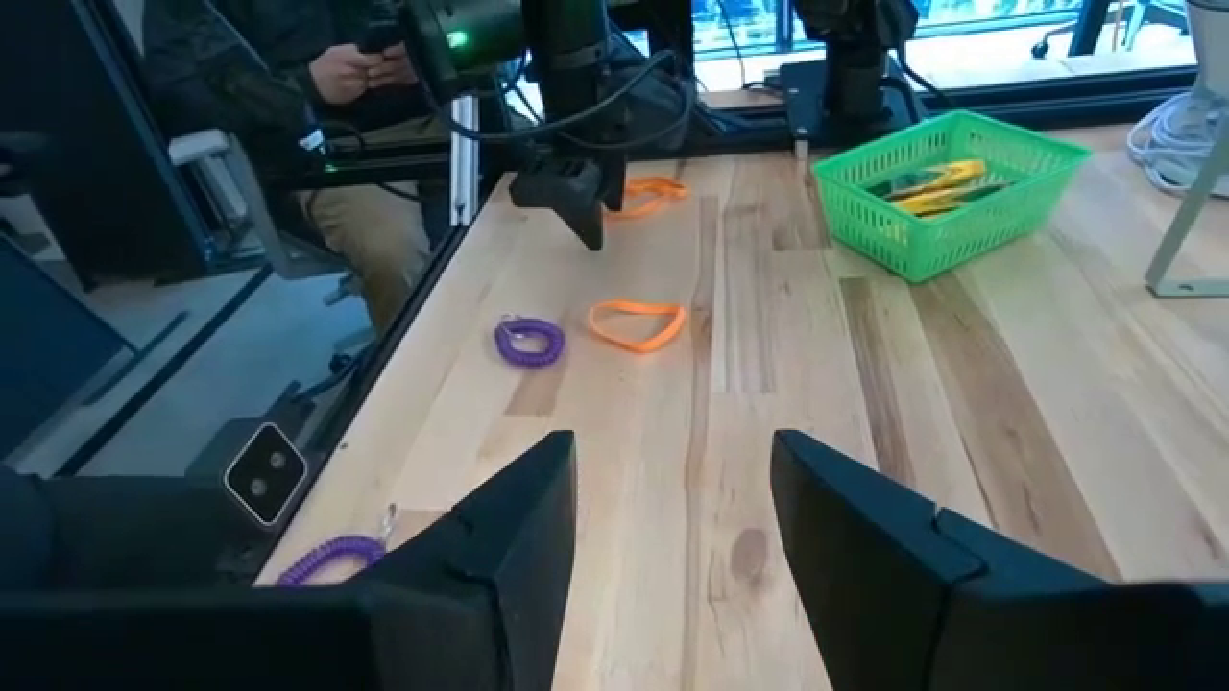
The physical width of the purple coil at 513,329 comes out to 48 millimetres.
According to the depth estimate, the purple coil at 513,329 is 438 millimetres from the camera.
